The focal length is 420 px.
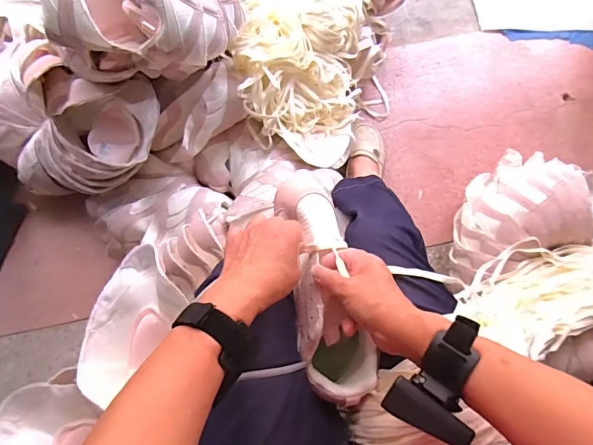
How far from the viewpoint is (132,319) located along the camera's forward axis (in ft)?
1.732

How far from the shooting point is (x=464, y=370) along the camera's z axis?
313 mm

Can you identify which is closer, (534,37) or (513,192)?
(513,192)

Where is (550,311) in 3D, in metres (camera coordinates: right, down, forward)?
(0.419, 0.147, 0.685)

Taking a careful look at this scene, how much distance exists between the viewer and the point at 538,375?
295mm

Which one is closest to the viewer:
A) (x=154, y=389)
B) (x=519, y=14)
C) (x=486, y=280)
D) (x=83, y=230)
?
(x=154, y=389)

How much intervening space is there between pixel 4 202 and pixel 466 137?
101.7cm

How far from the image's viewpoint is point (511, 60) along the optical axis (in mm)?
1021

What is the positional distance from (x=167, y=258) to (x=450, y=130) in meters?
0.705

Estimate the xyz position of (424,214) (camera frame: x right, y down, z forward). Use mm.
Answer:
(282, -18, 914)

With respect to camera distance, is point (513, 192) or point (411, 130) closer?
point (513, 192)

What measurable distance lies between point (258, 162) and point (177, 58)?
0.887 ft

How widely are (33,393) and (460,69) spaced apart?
1055 millimetres

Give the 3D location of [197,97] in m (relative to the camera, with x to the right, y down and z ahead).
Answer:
(-0.177, -0.224, 0.745)

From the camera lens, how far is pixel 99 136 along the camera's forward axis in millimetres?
718

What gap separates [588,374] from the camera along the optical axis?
727 mm

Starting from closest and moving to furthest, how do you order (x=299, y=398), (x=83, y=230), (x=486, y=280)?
(x=299, y=398) < (x=486, y=280) < (x=83, y=230)

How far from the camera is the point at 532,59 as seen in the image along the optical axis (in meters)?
1.025

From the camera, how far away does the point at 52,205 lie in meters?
0.889

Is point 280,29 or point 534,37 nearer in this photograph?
point 280,29

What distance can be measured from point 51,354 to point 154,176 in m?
0.428

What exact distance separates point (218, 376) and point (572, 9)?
6.482ft

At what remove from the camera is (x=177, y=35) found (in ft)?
1.771
